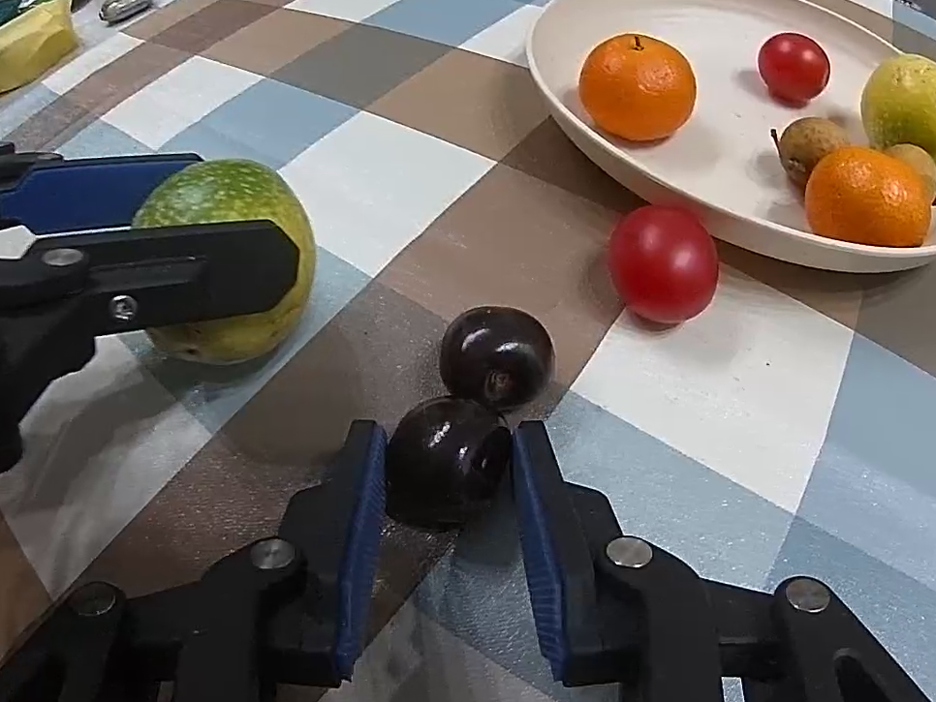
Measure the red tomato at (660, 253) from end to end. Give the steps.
Actual span: about 3.1 cm
Endpoints: (646, 205), (681, 324)
Span in pixels = sqrt((681 - 646)^2 + (324 - 205)^2) = 124 px
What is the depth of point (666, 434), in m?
0.132
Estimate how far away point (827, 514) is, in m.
0.112
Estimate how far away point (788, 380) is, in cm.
13.7
